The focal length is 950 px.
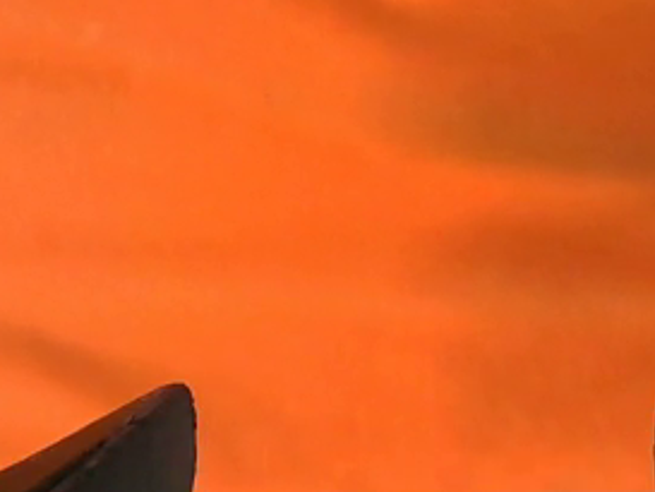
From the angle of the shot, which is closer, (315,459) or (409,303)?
(409,303)

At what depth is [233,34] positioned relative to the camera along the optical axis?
0.198 m

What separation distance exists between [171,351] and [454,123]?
9.7 centimetres

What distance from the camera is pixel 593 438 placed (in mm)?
210

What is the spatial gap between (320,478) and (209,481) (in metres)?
0.033

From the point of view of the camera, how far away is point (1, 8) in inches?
8.43

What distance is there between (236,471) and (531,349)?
0.301 feet

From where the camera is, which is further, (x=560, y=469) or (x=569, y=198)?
(x=560, y=469)

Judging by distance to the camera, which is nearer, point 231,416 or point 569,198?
point 569,198

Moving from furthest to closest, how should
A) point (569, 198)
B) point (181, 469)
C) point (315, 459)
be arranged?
point (315, 459)
point (569, 198)
point (181, 469)

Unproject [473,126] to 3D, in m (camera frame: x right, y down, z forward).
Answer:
(0.029, -0.024, 0.188)

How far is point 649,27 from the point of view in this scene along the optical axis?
167 millimetres

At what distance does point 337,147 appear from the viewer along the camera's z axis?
0.657ft

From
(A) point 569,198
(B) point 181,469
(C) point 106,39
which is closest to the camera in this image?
(B) point 181,469

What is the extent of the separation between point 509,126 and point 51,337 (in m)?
0.135

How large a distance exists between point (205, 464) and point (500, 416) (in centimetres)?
8.4

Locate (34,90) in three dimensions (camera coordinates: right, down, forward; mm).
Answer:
(-64, -34, 220)

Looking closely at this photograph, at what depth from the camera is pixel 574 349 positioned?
0.202 metres

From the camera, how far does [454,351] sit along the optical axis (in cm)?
21.3

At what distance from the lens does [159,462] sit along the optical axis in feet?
0.439

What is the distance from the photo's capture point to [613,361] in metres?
0.200

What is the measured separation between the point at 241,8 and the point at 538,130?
6.4cm

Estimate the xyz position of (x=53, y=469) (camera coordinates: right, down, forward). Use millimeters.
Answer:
(-30, 25, 109)
